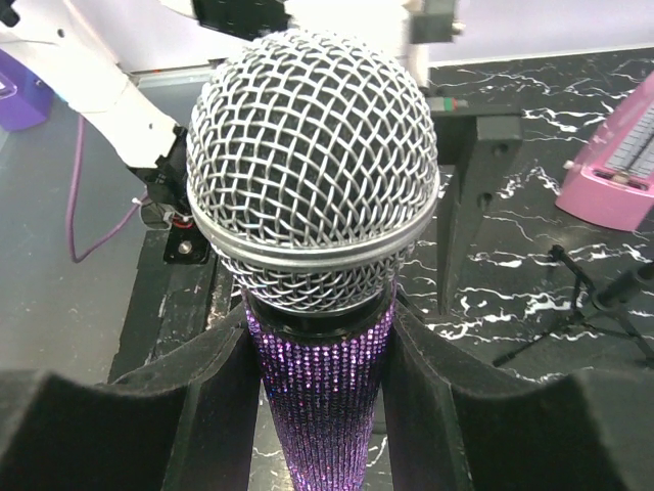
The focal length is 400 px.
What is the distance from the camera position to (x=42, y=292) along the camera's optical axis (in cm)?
61.2

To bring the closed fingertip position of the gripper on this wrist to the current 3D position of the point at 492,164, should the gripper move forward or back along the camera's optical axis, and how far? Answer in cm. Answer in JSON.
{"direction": "forward", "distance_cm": 4.2}

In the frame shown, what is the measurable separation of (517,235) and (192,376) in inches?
20.05

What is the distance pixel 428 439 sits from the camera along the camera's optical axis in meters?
0.078

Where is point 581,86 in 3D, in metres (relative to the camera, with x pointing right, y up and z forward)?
(0.373, 0.239, 0.580)

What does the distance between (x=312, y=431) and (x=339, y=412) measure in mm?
15

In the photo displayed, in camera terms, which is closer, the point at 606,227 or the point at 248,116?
the point at 248,116

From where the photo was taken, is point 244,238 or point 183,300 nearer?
point 244,238

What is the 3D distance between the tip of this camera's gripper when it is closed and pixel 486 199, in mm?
114

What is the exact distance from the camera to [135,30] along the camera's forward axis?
700mm

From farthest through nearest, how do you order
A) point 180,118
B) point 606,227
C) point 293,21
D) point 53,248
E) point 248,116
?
point 180,118
point 53,248
point 606,227
point 293,21
point 248,116

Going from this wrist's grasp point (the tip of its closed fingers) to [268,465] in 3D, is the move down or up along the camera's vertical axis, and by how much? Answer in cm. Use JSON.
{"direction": "down", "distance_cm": 22.5}

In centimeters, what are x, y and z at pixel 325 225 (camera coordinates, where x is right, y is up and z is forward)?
(0.0, 0.4, 7.0)

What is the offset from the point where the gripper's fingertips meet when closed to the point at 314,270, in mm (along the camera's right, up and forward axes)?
(-1, 16, -77)

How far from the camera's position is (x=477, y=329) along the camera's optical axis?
469 millimetres

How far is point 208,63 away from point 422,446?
81.6 centimetres

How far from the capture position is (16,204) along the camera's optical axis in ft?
2.307

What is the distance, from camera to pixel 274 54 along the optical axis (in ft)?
0.235

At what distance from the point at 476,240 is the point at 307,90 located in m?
0.488

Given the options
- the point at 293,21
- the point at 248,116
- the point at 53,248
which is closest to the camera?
the point at 248,116

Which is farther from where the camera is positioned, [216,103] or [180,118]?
[180,118]

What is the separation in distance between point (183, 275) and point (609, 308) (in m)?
0.513

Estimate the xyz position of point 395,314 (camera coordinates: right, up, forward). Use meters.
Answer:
(0.020, -0.019, 0.119)

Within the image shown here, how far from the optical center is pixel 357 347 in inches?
3.87

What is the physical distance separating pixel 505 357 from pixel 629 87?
43.6 cm

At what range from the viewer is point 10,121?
0.771 meters

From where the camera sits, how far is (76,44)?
364mm
